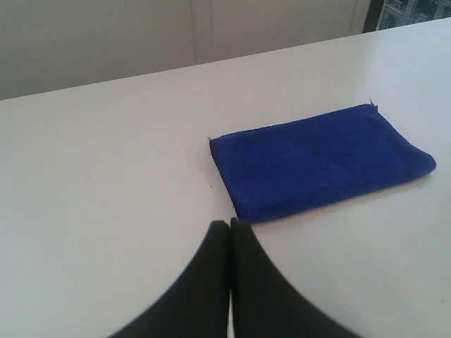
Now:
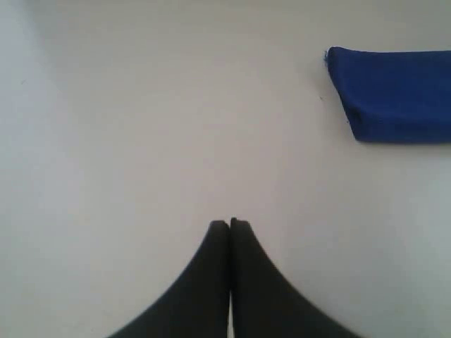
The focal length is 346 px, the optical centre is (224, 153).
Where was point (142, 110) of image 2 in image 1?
[59, 240]
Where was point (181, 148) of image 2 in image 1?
[101, 273]
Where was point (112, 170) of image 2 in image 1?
[44, 316]
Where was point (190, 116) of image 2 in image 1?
[104, 235]
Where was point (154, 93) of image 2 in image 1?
[66, 216]
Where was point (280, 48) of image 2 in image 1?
[171, 138]
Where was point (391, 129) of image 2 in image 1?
[263, 212]
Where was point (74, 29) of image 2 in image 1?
out of view
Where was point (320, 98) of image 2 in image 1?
[210, 187]
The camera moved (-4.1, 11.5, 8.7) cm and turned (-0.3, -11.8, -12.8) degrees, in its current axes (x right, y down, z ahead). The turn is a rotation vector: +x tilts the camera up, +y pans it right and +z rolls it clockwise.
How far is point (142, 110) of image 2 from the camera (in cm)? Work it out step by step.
In image 1: (59, 240)
Lens distortion: small
With the camera's turn undone = (59, 240) rotated by (0.3, 11.8, 12.8) degrees = (126, 203)
Disparity in y = 203 - 110 = 93 px
Pixels from centre = 203 - 153 = 50 px
Depth = (focal length * move down - pixels from centre * move ahead) / disparity = (346 * 11.5 - 50 * 8.7) / 93 = (3979 - 435) / 93 = 3544 / 93 = 38.1 cm
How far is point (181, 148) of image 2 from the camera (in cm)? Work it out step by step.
In image 1: (101, 273)
Lens distortion: small
With the camera's turn undone = (101, 273) rotated by (0.3, 11.8, 12.8) degrees = (155, 244)
Disparity in y = 244 - 148 = 96 px
Pixels from centre = 244 - 153 = 91 px
Depth = (focal length * move down - pixels from centre * move ahead) / disparity = (346 * 11.5 - 91 * 8.7) / 96 = (3979 - 791.7) / 96 = 3187.3 / 96 = 33.2 cm
